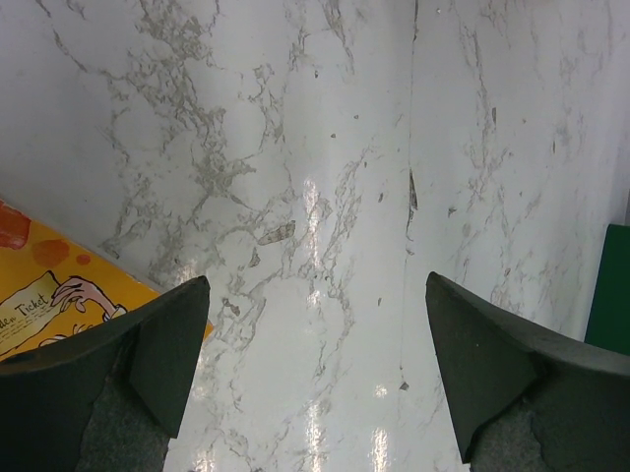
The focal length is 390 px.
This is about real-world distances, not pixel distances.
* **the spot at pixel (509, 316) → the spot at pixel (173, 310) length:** 93 mm
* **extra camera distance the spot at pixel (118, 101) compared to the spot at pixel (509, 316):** 74 mm
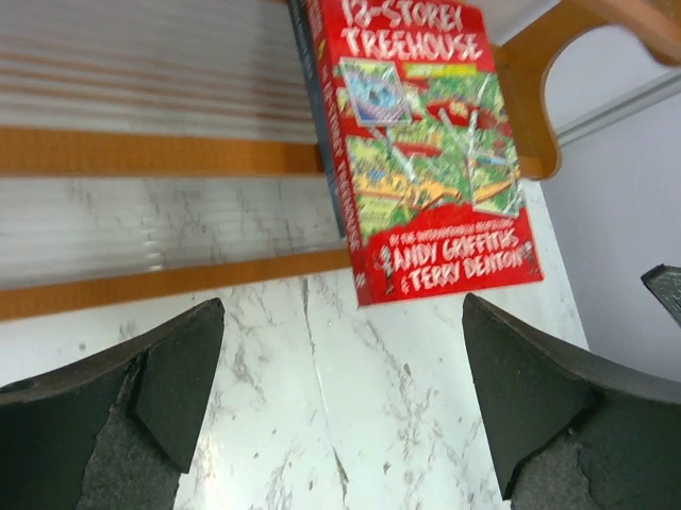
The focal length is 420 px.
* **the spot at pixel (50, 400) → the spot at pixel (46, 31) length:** 327 mm
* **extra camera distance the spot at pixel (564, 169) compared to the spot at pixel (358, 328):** 327 mm
